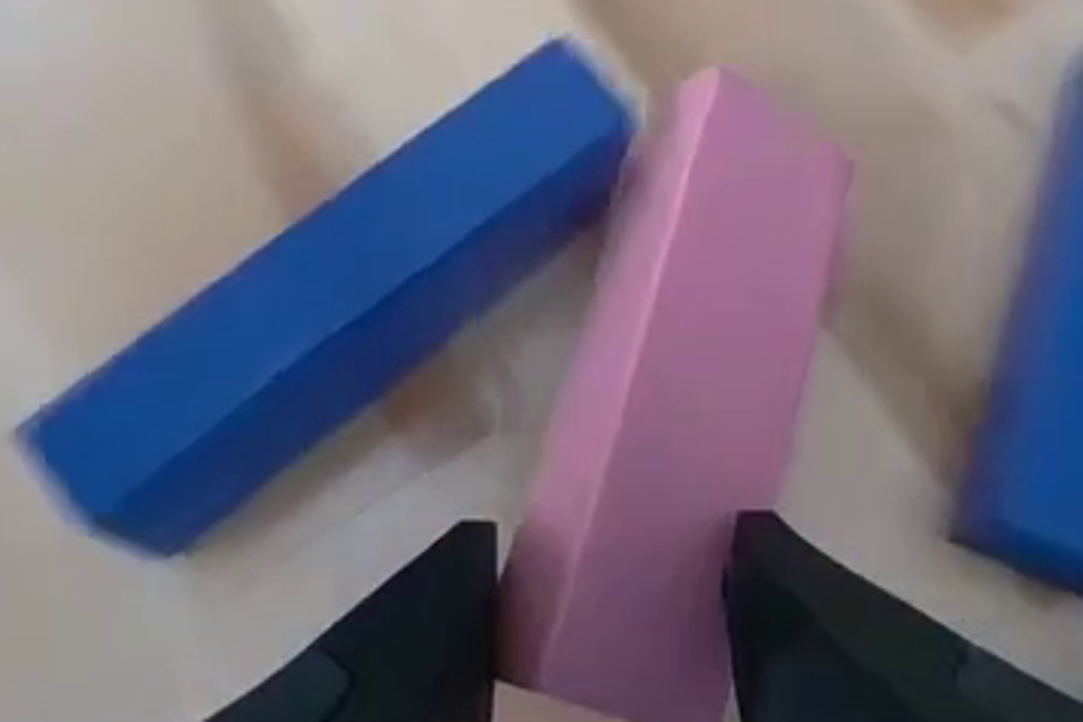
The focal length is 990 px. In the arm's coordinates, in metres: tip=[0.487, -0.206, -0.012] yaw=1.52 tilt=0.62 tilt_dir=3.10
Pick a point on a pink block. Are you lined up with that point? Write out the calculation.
Pink block: at (674, 404)
Going straight down, the gripper lands at: (622, 572)
Offset right in the image ~ 0.005 m
Offset up in the image ~ 0.017 m
Image right, in the arm's axes = (cos(yaw), sin(yaw)) = (cos(1.52), sin(1.52)) = (0.051, 0.999)
Image up, in the arm's axes = (-sin(yaw), cos(yaw)) = (-0.999, 0.051)
Move = offset right * image right + offset up * image up = 0.005 * (0.051, 0.999) + 0.017 * (-0.999, 0.051) = (-0.017, 0.006) m
Target = tip + move = (0.487, -0.206) + (-0.017, 0.006) = (0.470, -0.200) m
Length of the move = sqrt((-0.017)**2 + 0.006**2) = 0.018 m
Lined up (within 0.02 m)? 0.018 < 0.02, so yes
